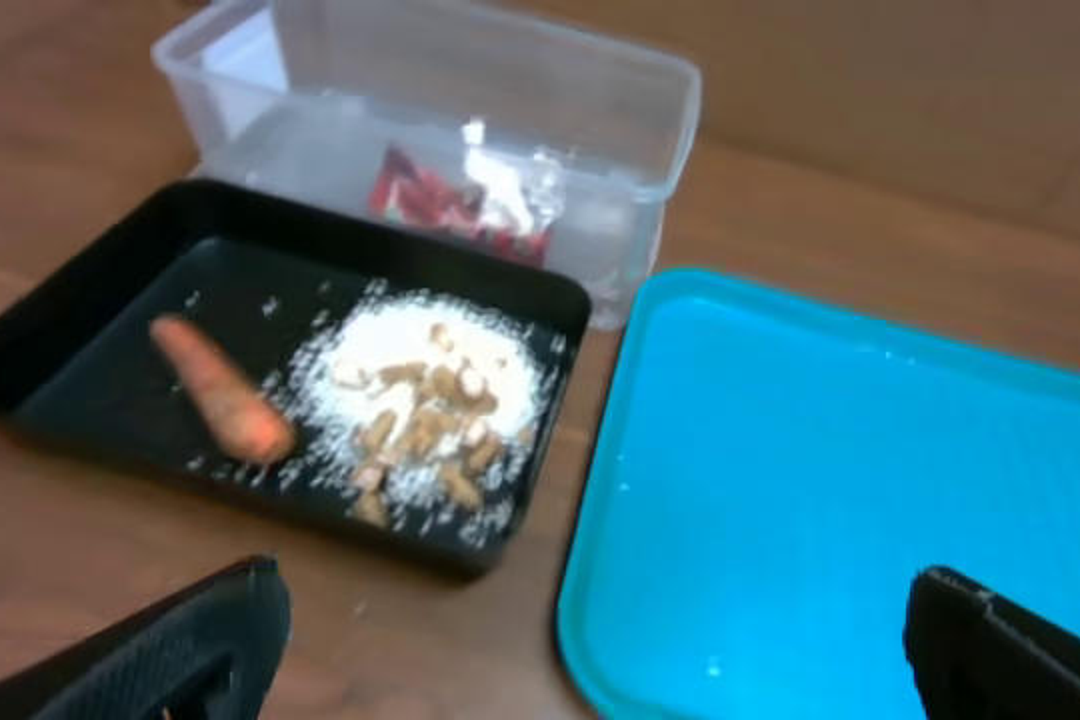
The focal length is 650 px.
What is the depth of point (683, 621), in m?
0.307
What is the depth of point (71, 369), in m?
0.336
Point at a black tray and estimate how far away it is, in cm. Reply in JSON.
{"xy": [223, 249], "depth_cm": 41.2}
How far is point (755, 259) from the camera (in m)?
0.511
